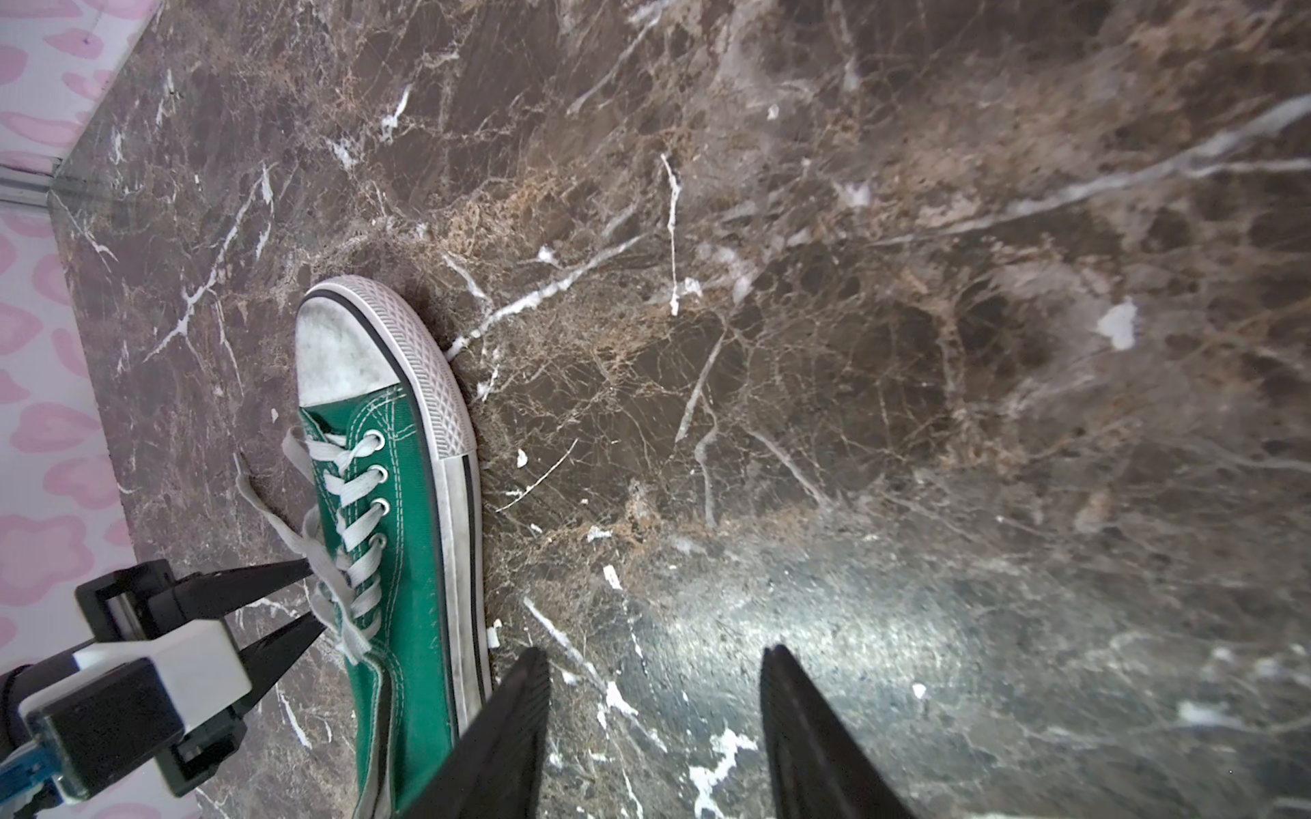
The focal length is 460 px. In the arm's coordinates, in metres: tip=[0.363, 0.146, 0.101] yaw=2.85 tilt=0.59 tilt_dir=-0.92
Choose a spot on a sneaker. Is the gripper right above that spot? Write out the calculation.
Sneaker: at (397, 510)
Spot straight below the gripper: (761, 523)
Offset right in the image ≈ -0.173 m
Offset up in the image ≈ -0.013 m (as if seen from straight overhead; perspective puts the point's pixel above the landing spot)
Image right, in the arm's axes = (cos(yaw), sin(yaw)) = (cos(2.85), sin(2.85)) = (-0.958, 0.287)
Image up, in the arm's axes = (-sin(yaw), cos(yaw)) = (-0.287, -0.958)
Move = offset right * image right + offset up * image up = -0.173 * (-0.958, 0.287) + (-0.013) * (-0.287, -0.958) = (0.169, -0.037) m
Target = tip + move = (0.363, 0.146) + (0.169, -0.037) = (0.532, 0.109) m
Distance to move = sqrt(0.169^2 + (-0.037)^2) = 0.173 m
Lined up (within 0.02 m)? 0.173 >= 0.02, so no
